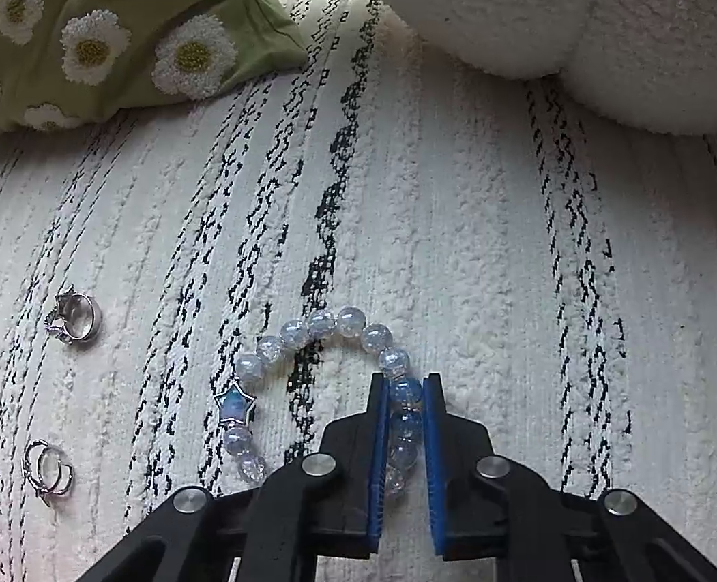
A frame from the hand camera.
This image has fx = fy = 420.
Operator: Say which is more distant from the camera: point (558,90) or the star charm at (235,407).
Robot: point (558,90)
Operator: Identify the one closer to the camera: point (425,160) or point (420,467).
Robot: point (420,467)
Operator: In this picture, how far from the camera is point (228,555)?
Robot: about 6.8 cm
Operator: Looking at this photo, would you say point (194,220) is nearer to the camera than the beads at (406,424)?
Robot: no
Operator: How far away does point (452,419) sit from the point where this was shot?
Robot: about 9.7 cm
